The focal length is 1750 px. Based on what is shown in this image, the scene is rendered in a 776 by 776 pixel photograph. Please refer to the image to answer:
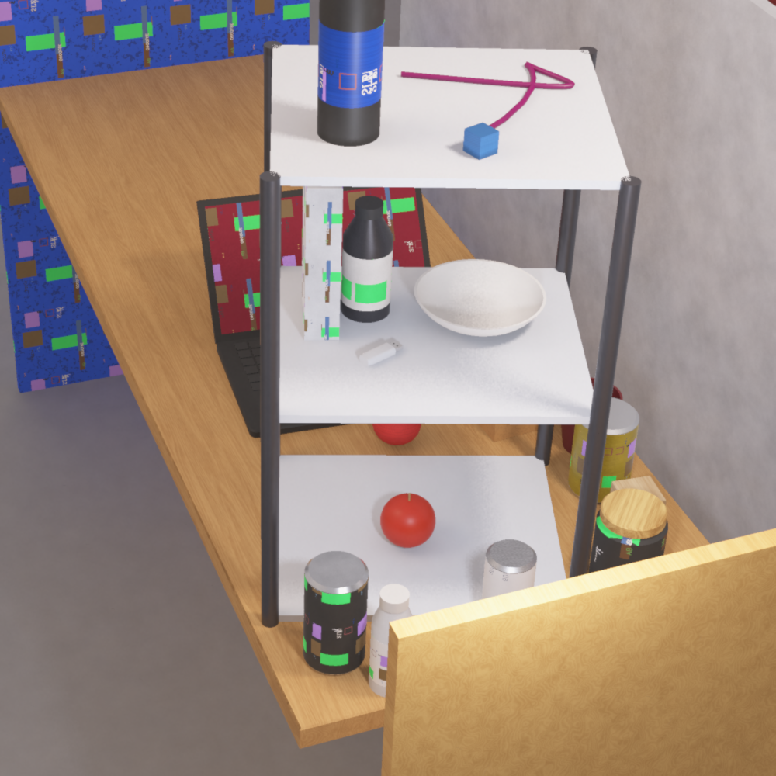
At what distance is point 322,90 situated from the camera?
1.628 metres

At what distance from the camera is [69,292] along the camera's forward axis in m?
3.222

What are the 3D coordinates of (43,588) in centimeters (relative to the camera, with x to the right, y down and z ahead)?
(-56.1, 32.7, 286.2)

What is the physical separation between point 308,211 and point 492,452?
0.523 m

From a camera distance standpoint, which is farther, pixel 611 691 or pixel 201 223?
pixel 201 223

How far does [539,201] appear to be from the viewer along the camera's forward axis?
9.087ft

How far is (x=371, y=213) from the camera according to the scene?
1828 mm

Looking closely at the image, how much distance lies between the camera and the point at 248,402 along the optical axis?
2.219 metres

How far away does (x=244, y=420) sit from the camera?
219.9 centimetres

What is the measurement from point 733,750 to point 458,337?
1.712 feet

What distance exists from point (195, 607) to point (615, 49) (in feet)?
3.646

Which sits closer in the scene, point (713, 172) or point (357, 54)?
point (357, 54)

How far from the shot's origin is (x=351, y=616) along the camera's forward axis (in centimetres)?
179.9

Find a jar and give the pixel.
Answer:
[628,529]

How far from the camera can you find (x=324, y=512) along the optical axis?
2.050 m

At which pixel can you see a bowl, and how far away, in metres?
[479, 296], 1.937 metres

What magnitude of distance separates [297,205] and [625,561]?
71.8cm

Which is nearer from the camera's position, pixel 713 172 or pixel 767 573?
pixel 767 573

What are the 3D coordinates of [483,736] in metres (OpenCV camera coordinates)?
(0.081, 0.295, 1.488)
